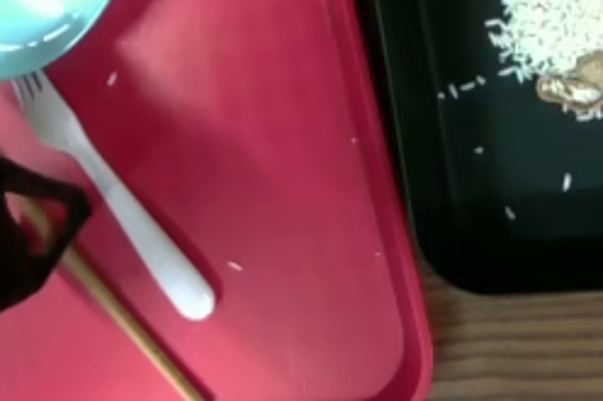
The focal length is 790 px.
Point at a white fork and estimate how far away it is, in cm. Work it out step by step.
Position in the image: (52, 117)
Edges: (20, 78), (205, 316)
Size in pixels = √((205 − 20)² + (316 − 78)²) = 301 px
True size ≈ 14.8 cm
Distance from the camera = focal length × true size / size in pixels = 790 × 14.8 / 301 = 38.8 cm
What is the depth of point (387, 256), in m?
0.344
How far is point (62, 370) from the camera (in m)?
0.416
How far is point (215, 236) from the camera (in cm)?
37.4
